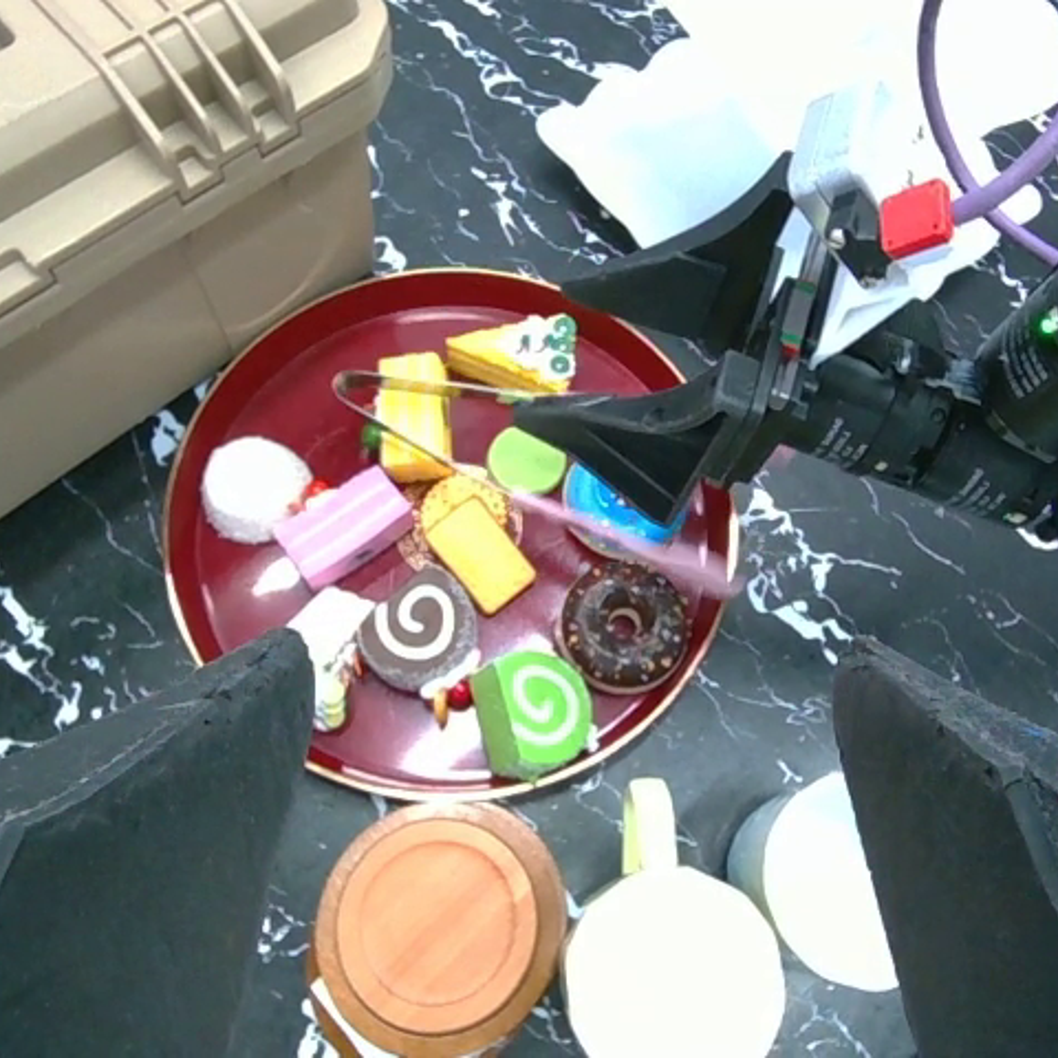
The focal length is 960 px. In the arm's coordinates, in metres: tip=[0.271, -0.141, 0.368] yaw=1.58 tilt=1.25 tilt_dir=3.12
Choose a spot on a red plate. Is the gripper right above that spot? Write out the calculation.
Red plate: at (391, 754)
Going straight down, the gripper lands at: (498, 823)
Error right in the image ≈ -0.054 m
Error up in the image ≈ 0.034 m
Image right, in the arm's axes = (cos(yaw), sin(yaw)) = (cos(1.58), sin(1.58)) = (-0.009, 1.000)
Image up, in the arm's axes = (-sin(yaw), cos(yaw)) = (-1.000, -0.009)
Move = error right × image right + error up × image up = -0.054 × (-0.009, 1.000) + 0.034 × (-1.000, -0.009) = (-0.034, -0.054) m
Target = tip + move = (0.271, -0.141) + (-0.034, -0.054) = (0.237, -0.195) m
Length of the move = √((-0.034)² + (-0.054)²) = 0.064 m
Lined up (within 0.02 m)? 0.064 ≥ 0.02, so no
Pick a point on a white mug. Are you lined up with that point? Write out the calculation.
White mug: at (799, 865)
Going straight down, the gripper lands at: (498, 823)
Error right in the image ≈ 0.125 m
Error up in the image ≈ -0.020 m
Image right, in the arm's axes = (cos(yaw), sin(yaw)) = (cos(1.58), sin(1.58)) = (-0.009, 1.000)
Image up, in the arm's axes = (-sin(yaw), cos(yaw)) = (-1.000, -0.009)
Move = error right × image right + error up × image up = 0.125 × (-0.009, 1.000) + (-0.020) × (-1.000, -0.009) = (0.019, 0.125) m
Target = tip + move = (0.271, -0.141) + (0.019, 0.125) = (0.290, -0.016) m
Length of the move = √(0.019² + 0.125²) = 0.126 m
Lined up (within 0.02 m)? 0.126 ≥ 0.02, so no
